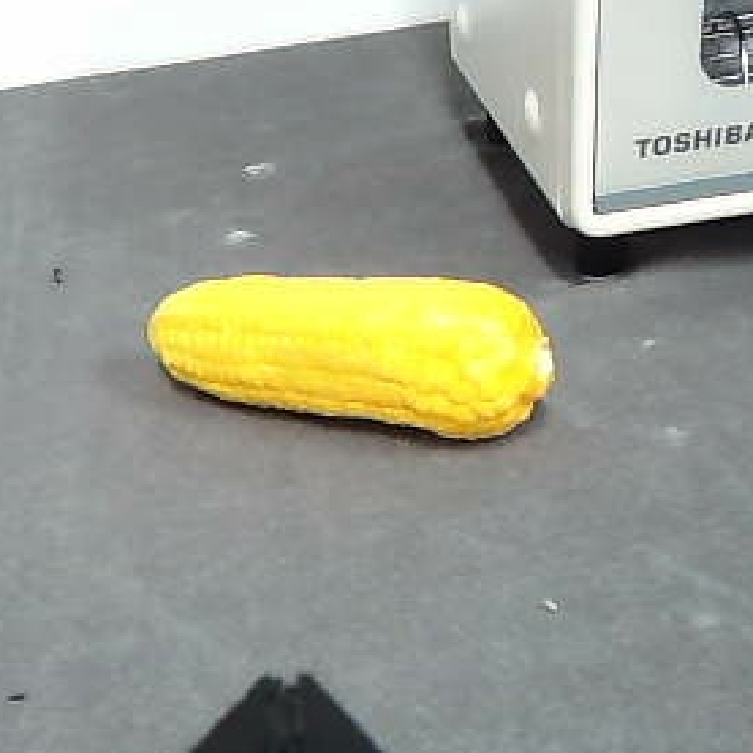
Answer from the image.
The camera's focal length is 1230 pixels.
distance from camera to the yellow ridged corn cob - 0.342 m
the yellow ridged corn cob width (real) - 0.041 m
